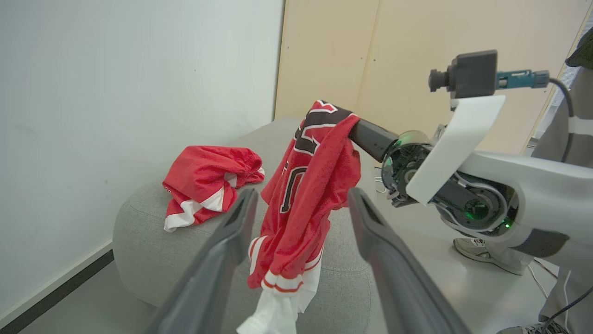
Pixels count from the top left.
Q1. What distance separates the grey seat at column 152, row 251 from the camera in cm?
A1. 42.3

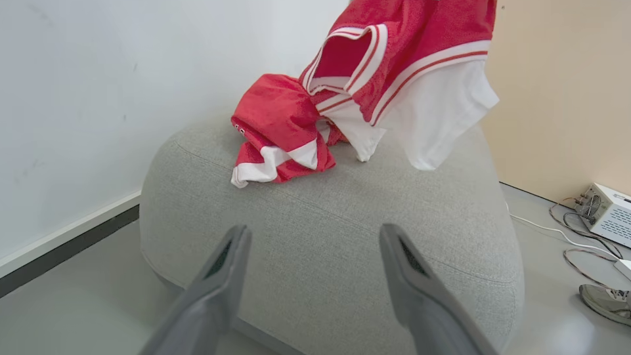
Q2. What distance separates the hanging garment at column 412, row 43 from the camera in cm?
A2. 35.8

